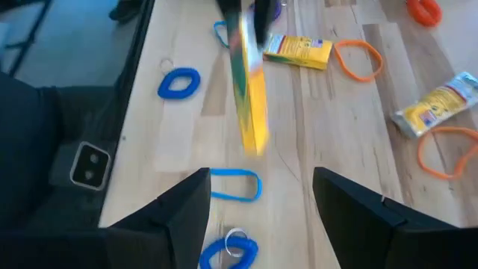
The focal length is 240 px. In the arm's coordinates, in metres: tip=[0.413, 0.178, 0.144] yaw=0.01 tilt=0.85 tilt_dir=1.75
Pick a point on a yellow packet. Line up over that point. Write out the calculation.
Yellow packet: pixel (452, 98)
Spot straight below the gripper: (283, 220)
Offset right in the image ≈ 0.180 m
Offset up in the image ≈ 0.113 m
Image right, in the arm's axes = (cos(yaw), sin(yaw)) = (cos(0.01), sin(0.01)) = (1.000, 0.010)
Image up, in the arm's axes = (-sin(yaw), cos(yaw)) = (-0.010, 1.000)
Move = offset right · image right + offset up · image up = 0.180 · (1.000, 0.010) + 0.113 · (-0.010, 1.000) = (0.179, 0.115) m
Target = tip + move = (0.413, 0.178) + (0.179, 0.115) = (0.592, 0.293) m
Length of the move = √(0.179² + 0.115²) = 0.213 m
Lined up before the move (within 0.02 m)? 0.213 ≥ 0.02, so no
